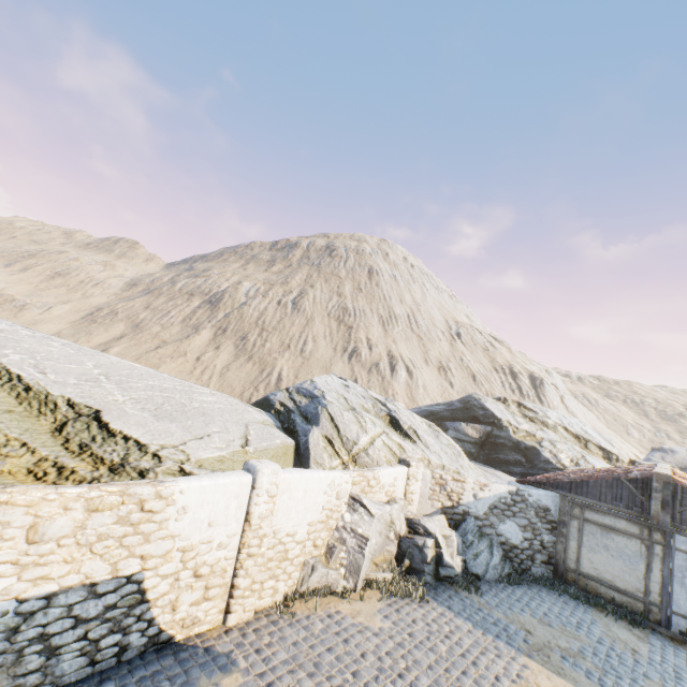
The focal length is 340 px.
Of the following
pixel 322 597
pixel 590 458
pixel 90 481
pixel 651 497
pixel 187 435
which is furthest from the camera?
pixel 590 458

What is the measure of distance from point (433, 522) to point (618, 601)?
622 centimetres

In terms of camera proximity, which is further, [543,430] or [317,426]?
[543,430]

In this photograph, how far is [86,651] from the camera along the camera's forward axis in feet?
18.1

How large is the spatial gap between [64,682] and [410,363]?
47.1m

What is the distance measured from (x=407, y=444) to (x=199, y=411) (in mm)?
7933

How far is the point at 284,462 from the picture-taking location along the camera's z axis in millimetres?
12234

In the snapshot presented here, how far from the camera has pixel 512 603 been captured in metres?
10.2

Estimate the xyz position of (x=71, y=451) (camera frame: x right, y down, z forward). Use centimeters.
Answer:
(-653, 259, 824)

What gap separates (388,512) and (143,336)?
155 feet

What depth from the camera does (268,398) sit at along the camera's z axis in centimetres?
1584

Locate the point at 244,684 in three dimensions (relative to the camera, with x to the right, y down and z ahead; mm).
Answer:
(-1706, 5856, 5902)

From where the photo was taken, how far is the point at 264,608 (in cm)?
796

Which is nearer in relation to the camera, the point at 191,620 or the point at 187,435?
the point at 191,620

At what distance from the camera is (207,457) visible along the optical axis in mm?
9508

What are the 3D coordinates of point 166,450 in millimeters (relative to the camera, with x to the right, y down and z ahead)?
(-4574, 2767, 8898)

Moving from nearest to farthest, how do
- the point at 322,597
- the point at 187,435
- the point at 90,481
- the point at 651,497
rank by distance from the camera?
the point at 90,481, the point at 322,597, the point at 187,435, the point at 651,497

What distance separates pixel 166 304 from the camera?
5672 cm

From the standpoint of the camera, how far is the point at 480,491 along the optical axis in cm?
1247

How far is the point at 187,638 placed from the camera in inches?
263

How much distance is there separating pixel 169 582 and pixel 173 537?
0.83 meters

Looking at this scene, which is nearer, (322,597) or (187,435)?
(322,597)

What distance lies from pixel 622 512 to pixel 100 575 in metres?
14.4
